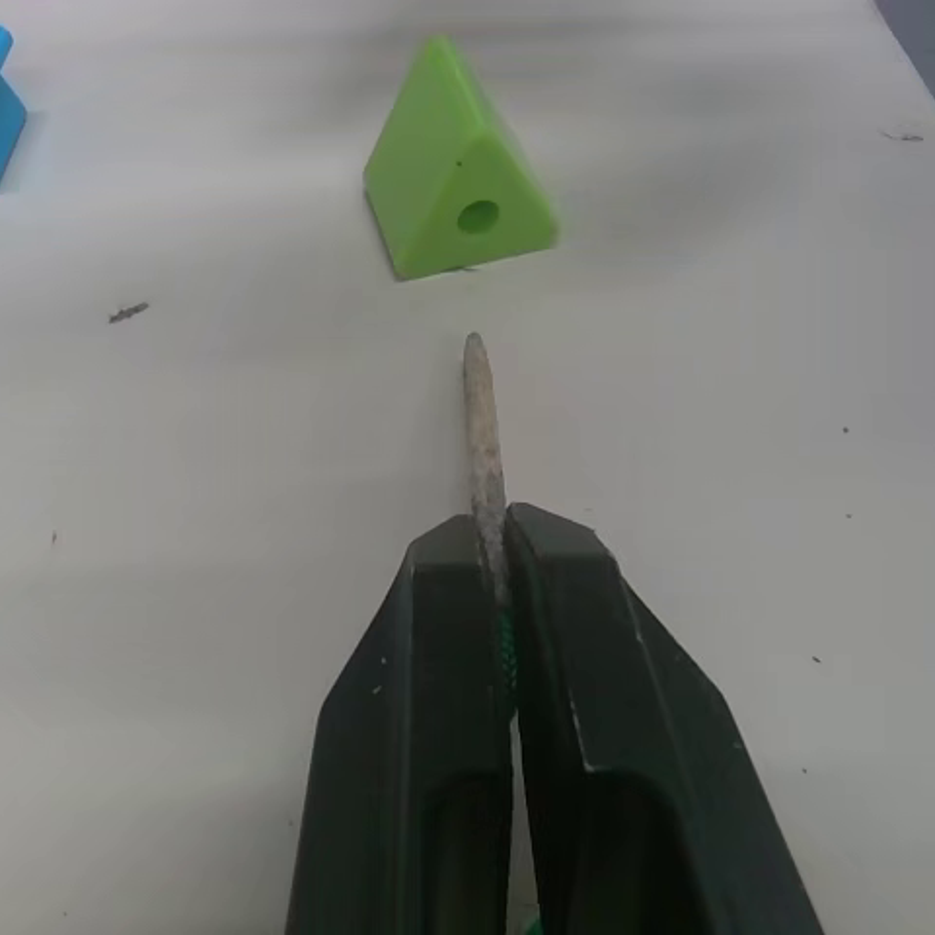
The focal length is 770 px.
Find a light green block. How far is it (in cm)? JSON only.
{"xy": [452, 172], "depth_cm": 12.5}
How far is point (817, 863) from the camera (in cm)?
8.7
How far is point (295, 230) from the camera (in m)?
0.150
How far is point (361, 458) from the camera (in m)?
0.119
